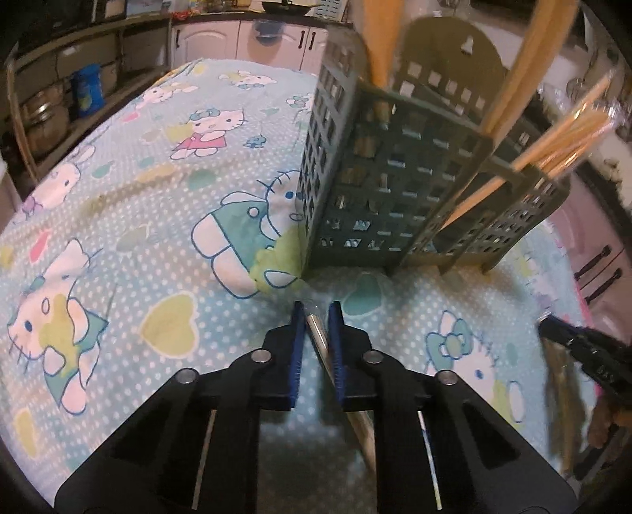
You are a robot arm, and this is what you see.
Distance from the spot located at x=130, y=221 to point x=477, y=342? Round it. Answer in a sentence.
I get 0.25m.
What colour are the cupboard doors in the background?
The cupboard doors are a pale pinkish white.
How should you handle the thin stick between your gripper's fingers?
Close your fingers gently around it and lift it slowly so that it doesn't snap or slip.
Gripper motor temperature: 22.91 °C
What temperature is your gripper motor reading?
22.91 °C
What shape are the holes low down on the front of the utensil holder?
Small and rectangular
